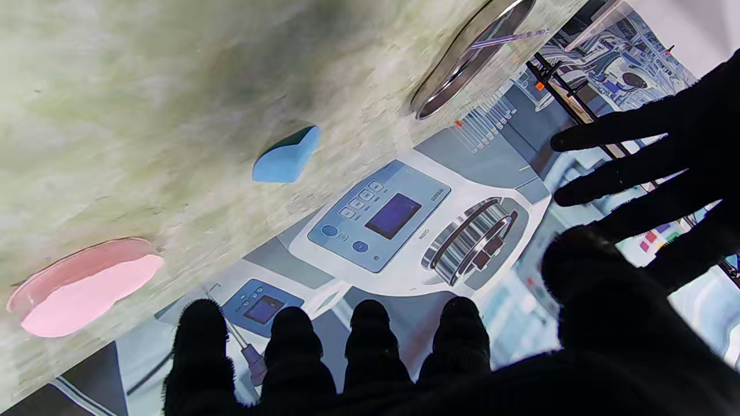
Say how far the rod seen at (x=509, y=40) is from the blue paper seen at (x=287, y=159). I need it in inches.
Somewhere around 13.3 inches.
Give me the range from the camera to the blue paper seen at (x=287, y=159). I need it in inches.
Its depth is about 11.6 inches.
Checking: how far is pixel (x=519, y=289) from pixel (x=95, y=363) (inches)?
Around 32.0 inches, point to point.
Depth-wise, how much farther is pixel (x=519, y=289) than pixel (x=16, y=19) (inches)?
Estimated 25.9 inches.
